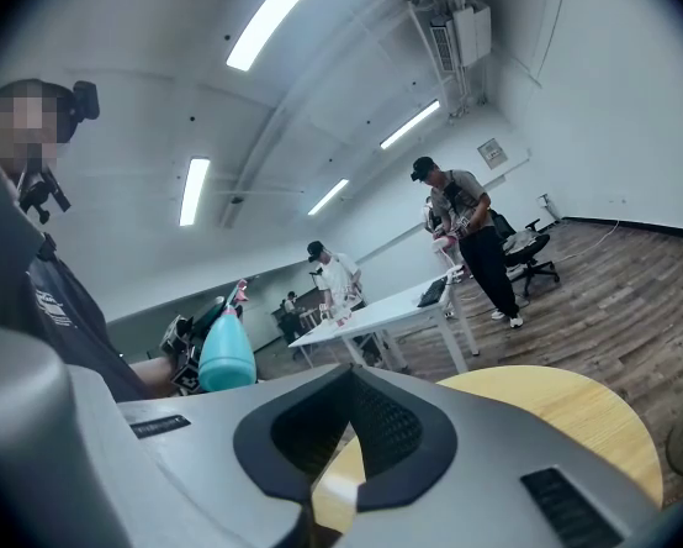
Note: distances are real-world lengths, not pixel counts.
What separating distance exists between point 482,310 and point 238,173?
15.676 ft

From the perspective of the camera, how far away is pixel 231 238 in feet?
14.172

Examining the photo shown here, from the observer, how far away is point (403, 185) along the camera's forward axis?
4571 mm

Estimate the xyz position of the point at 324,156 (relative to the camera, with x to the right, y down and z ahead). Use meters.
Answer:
(-0.396, -2.642, 3.740)

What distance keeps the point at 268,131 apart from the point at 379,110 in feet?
7.291

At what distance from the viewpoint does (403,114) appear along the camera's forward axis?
115.42 inches

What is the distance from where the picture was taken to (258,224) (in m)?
4.981

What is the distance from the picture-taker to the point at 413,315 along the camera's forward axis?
1145 mm

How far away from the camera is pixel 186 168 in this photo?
2406mm

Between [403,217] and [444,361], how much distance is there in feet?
13.258

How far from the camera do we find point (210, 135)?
211.7 cm

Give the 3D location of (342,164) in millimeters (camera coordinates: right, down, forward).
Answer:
(-3, -2639, 4092)

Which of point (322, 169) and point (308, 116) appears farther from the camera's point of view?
point (322, 169)

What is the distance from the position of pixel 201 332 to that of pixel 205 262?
4424mm

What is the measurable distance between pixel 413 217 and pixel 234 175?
4378 millimetres

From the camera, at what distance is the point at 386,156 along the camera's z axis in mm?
4283

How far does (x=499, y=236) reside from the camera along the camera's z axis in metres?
2.155

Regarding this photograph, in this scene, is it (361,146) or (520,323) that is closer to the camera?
(520,323)

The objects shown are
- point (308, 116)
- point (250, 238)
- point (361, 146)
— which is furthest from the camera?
point (250, 238)

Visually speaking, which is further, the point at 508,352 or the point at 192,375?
the point at 508,352

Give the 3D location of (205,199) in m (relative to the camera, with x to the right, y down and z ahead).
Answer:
(-2.865, -1.521, 3.255)

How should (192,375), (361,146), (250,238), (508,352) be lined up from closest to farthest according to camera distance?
(192,375), (508,352), (361,146), (250,238)

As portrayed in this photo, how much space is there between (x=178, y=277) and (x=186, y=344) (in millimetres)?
4264
